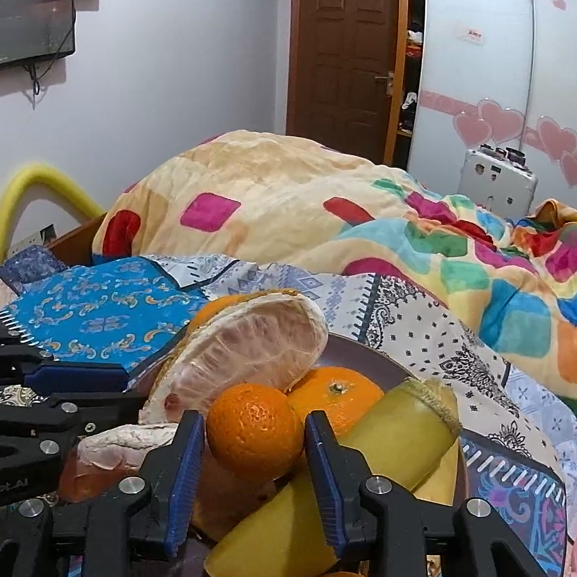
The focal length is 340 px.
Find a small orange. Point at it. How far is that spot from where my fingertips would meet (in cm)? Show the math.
Where the fingertips would meet: at (254, 433), depth: about 12.9 cm
Small orange: at (253, 427), depth: about 10.6 cm
Forward = object depth - fingertip depth = 10.6 - 12.9 = -2.3 cm
Right of the fingertips: about 0.0 cm
Down from the fingertips: about -0.8 cm
Straight-line distance = sqrt(forward^2 + right^2 + down^2) = sqrt((-2.3)^2 + 0.0^2 + (-0.8)^2) = 2.4 cm
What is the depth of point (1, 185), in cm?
85.2
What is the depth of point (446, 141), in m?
1.37
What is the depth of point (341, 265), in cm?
38.6
